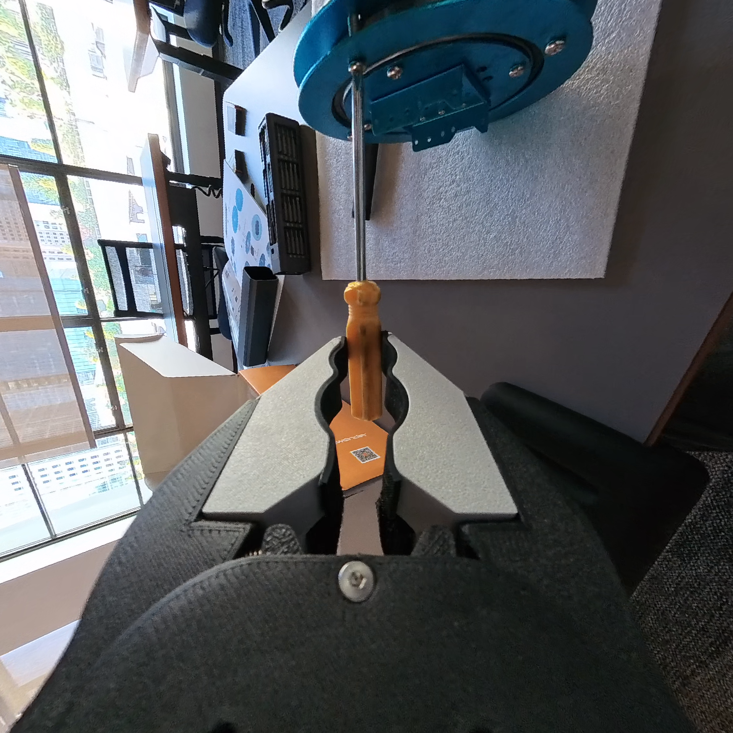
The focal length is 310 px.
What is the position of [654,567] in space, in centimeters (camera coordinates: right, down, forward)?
(67.6, 47.1, 72.1)

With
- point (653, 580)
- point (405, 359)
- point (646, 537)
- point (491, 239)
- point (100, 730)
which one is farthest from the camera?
point (653, 580)

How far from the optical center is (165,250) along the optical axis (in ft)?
3.889

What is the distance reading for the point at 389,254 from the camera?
26.5 centimetres

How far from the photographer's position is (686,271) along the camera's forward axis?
0.127 metres

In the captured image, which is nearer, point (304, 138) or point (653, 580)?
point (304, 138)

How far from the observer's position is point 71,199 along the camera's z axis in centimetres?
250.8

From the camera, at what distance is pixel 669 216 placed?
12.8cm

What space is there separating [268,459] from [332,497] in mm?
19

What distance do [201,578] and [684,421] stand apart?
0.350 meters

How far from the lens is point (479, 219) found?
193 millimetres

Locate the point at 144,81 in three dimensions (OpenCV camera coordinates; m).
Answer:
(-1.836, -2.353, 2.543)

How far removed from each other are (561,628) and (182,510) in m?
0.071

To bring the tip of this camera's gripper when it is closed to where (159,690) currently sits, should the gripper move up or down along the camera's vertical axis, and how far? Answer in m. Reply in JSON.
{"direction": "down", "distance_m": 0.056}

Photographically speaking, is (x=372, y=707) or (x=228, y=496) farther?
(x=228, y=496)

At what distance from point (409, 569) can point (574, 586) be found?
0.029 m

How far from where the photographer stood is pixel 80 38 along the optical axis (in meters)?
2.267

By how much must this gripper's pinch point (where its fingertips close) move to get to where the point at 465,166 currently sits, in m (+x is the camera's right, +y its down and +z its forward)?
(0.063, -0.113, 0.043)

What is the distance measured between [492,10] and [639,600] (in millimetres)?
1139

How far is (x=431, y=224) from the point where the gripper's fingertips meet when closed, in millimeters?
123

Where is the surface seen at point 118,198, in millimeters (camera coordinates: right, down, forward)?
(-2164, -1468, 2684)

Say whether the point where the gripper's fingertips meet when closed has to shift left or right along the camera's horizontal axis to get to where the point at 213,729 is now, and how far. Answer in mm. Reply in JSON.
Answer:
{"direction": "left", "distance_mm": 18}

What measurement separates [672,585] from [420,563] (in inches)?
41.49

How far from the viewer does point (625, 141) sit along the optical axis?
0.134m

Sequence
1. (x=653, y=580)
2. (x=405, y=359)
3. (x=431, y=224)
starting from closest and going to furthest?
1. (x=405, y=359)
2. (x=431, y=224)
3. (x=653, y=580)

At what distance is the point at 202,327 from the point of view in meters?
1.430

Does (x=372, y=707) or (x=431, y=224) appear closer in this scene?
(x=372, y=707)
